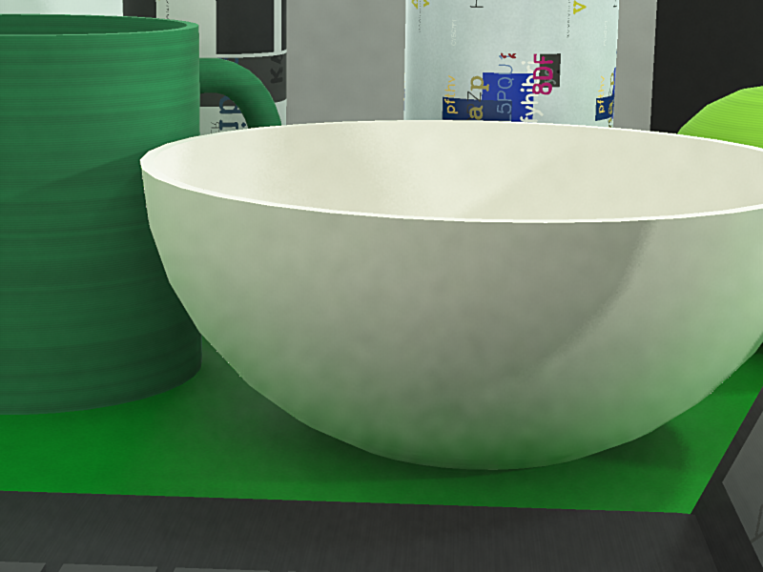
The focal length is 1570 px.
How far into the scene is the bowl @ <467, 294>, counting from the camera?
Approximately 11.8 in.
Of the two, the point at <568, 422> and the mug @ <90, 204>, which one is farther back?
The mug @ <90, 204>.
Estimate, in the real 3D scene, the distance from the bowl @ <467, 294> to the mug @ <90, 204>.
Approximately 4.8 in.
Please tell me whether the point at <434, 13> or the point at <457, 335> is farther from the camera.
The point at <434, 13>.
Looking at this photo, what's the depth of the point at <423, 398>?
Approximately 12.5 in.
